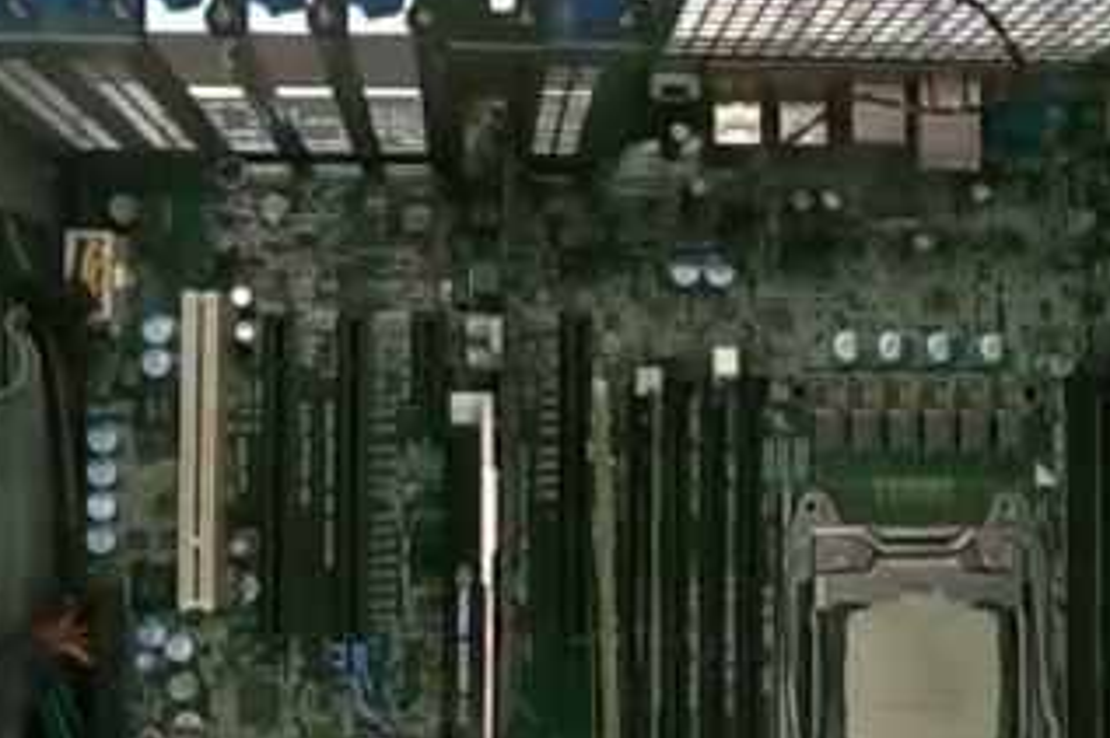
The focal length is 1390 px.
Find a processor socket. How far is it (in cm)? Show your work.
Location: (912, 662)
Edge pixels: (782, 675), (1048, 675)
Apparent size = 1048 - 782 = 266 px
Actual size ~ 7.5 cm
Distance from the camera = focal length * actual size / apparent size = 1390 * 7.5 / 266 = 39.2 cm
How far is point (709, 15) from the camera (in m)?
0.326
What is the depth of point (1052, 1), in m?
0.312
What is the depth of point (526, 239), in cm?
39.0
